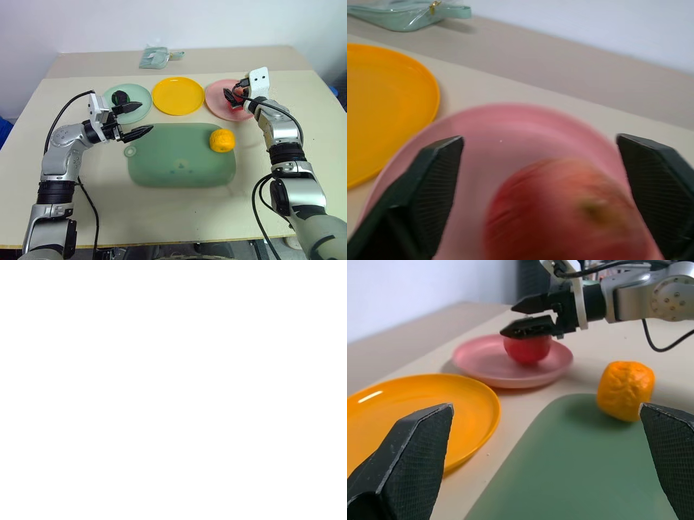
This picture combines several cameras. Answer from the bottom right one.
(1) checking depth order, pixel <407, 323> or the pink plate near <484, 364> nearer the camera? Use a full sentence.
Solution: Pixel <407, 323> and the pink plate near <484, 364> differ in depth, and the closer of them is the pink plate near <484, 364>.
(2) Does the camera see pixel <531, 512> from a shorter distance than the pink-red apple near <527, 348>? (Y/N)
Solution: Y
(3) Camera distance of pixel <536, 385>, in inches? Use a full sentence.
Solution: In this image, the depth of pixel <536, 385> is roughly 15.1in.
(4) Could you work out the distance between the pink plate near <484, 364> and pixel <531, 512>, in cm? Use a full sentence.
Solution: Going straight from the pink plate near <484, 364> to pixel <531, 512> covers 27.5cm.
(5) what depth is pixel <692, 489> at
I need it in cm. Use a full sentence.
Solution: In this image, the depth of pixel <692, 489> is roughly 7.1cm.
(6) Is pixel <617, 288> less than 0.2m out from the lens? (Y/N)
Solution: N
